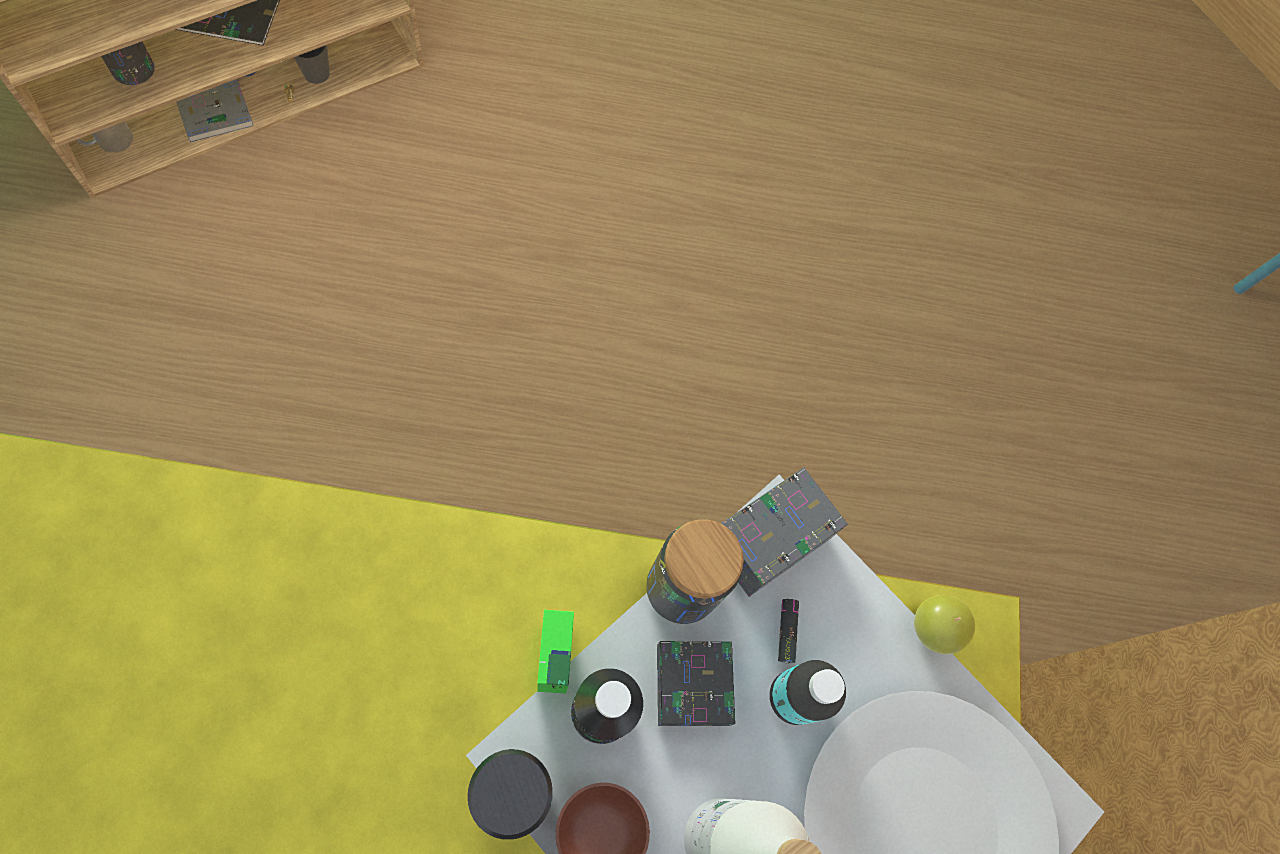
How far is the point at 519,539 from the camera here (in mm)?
1010

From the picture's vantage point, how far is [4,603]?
0.933 meters

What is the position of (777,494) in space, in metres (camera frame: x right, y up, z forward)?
(0.145, -0.071, 0.988)

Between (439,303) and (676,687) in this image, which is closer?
(676,687)

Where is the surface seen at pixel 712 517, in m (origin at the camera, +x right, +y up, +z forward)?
(0.156, -0.194, 2.010)

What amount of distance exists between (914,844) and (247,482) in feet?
2.572

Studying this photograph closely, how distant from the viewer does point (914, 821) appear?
3.099 feet

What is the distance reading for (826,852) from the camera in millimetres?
915

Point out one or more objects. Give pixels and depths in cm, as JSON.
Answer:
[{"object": "bottle", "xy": [607, 706], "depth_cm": 80.4}]

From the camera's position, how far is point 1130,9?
2679 mm

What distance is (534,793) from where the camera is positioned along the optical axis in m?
0.819

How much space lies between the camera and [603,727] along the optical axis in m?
0.830

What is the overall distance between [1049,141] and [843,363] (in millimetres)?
911

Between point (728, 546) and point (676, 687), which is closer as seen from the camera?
point (728, 546)

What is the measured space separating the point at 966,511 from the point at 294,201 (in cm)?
168.8

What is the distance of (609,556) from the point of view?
1013 mm

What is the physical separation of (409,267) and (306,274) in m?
0.228
